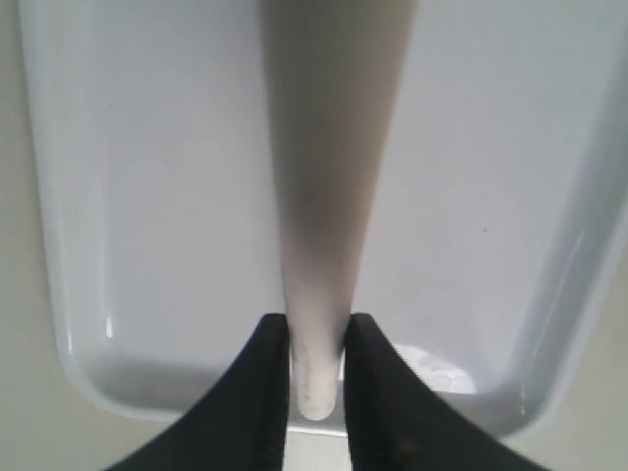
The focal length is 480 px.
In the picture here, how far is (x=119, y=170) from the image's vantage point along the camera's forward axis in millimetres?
160

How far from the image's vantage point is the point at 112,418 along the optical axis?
200 millimetres

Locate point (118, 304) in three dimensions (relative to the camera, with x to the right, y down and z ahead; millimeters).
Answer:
(-72, 33, 179)

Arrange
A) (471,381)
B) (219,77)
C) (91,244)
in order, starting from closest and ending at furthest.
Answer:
(219,77), (91,244), (471,381)

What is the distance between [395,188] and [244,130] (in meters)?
0.054

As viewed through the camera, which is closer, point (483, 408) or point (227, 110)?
point (227, 110)

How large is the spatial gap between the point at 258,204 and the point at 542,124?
97 mm

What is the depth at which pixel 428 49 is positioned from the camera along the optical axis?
148 millimetres

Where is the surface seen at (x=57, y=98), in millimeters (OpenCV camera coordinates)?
(-79, -36, 151)

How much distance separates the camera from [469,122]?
0.157 m

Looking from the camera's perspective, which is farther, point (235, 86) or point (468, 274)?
point (468, 274)

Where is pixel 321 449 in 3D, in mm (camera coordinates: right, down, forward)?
(4, 100, 209)

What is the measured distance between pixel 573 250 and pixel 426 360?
6.8 cm

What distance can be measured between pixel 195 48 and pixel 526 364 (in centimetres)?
16.8

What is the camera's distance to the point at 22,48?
5.71 inches

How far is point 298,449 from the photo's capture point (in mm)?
209

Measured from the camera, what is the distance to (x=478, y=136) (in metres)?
0.159

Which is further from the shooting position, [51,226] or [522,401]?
[522,401]

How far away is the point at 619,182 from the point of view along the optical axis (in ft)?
0.543

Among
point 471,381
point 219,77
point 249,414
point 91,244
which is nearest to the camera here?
point 249,414

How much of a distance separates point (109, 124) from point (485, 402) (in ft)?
0.581

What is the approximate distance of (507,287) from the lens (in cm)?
18.0

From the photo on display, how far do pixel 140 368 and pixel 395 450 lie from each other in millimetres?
149
